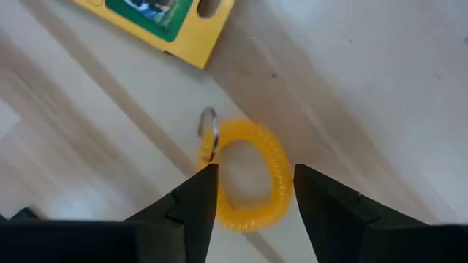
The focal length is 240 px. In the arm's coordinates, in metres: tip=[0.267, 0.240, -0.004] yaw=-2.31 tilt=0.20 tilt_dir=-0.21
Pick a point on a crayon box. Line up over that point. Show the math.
Crayon box: at (158, 17)
Spot straight below the gripper: (257, 168)
Offset right in the picture ≈ -0.041 m
Offset up in the picture ≈ 0.066 m
Picture right, in the arm's axes = (cos(yaw), sin(yaw)) = (cos(-2.31), sin(-2.31)) = (-0.674, -0.739)
Picture up, in the arm's axes = (-sin(yaw), cos(yaw)) = (0.739, -0.674)
Move = offset right * picture right + offset up * picture up = -0.041 * (-0.674, -0.739) + 0.066 * (0.739, -0.674) = (0.076, -0.014) m
Goal = tip + move = (0.267, 0.240) + (0.076, -0.014) = (0.343, 0.226) m
Distance to move = sqrt(0.076^2 + (-0.014)^2) = 0.077 m
Lined up before moving (within 0.02 m)? 0.077 >= 0.02, so no
